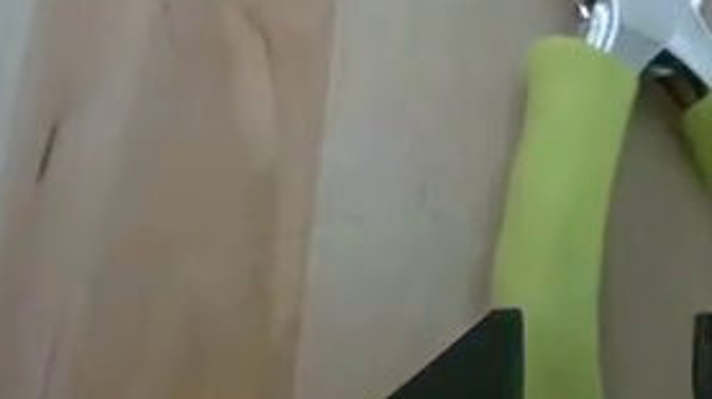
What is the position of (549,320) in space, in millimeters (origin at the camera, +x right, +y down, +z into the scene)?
(28, 18, 118)

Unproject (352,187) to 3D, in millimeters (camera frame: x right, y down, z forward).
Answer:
(0, -2, 135)

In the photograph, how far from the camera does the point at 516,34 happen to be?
142mm

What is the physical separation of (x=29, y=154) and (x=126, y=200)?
0.048 feet

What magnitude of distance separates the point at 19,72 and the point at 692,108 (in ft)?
0.348

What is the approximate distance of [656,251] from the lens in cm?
13.8

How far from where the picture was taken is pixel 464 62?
140mm

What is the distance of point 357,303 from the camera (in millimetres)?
132

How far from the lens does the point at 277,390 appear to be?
0.128 metres

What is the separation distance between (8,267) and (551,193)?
0.078 metres

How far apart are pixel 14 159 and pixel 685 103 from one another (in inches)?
4.19

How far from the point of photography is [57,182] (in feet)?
0.427

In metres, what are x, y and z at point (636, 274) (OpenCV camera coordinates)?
(0.048, 0.013, 0.137)

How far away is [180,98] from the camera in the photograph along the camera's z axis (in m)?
0.134

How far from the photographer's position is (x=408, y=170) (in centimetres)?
13.6

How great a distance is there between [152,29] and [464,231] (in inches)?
2.25

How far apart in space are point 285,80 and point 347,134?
13 millimetres

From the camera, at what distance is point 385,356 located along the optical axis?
0.131 m
